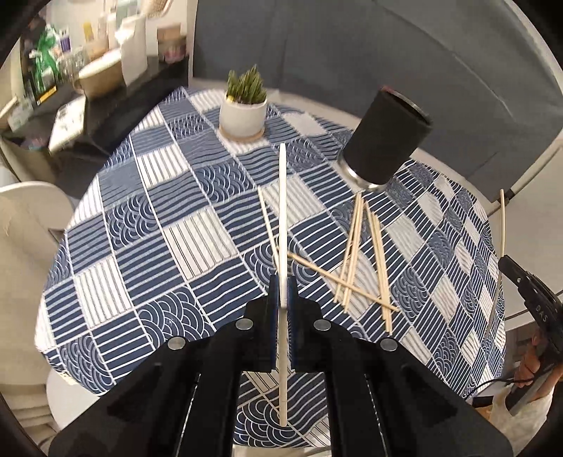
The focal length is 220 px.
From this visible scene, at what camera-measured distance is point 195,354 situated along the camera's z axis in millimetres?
64

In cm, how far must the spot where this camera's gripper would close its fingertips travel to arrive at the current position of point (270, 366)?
6.9

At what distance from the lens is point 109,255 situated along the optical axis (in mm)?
205

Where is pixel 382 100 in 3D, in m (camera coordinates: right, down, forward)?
(0.150, -0.189, 0.252)

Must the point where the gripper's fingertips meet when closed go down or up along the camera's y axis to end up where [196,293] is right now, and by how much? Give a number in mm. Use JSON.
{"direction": "down", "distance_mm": 36}

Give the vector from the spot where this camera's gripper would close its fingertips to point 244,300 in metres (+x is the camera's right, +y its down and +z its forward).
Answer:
(-0.039, 0.044, 0.096)

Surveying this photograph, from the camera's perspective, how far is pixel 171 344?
0.200 ft

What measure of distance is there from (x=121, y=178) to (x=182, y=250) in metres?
0.162

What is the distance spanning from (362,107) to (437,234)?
1.155ft

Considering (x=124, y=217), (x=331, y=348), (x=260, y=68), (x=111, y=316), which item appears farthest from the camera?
(x=260, y=68)

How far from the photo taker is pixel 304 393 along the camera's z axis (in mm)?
188

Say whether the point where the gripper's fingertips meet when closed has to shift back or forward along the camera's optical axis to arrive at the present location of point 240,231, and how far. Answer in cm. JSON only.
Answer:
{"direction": "forward", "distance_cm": 13.5}

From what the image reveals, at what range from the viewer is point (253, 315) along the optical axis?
0.272ft

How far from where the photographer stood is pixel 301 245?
0.277 metres

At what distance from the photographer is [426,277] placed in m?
0.304

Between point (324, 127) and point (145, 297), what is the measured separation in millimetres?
447

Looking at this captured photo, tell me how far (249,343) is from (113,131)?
402 millimetres

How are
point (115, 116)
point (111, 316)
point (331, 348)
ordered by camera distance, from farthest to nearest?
1. point (115, 116)
2. point (111, 316)
3. point (331, 348)

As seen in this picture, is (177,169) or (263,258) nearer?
(263,258)

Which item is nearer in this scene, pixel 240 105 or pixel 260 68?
pixel 240 105

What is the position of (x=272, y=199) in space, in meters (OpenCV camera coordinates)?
(-0.011, -0.041, 0.301)

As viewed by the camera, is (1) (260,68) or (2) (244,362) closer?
(2) (244,362)

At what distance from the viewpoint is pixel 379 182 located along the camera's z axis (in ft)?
1.166

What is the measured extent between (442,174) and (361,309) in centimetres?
50.3

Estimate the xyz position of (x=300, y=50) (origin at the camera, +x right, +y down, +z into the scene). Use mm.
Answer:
(44, -397, 358)

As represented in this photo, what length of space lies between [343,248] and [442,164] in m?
0.548

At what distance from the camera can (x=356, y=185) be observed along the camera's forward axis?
35.9 centimetres
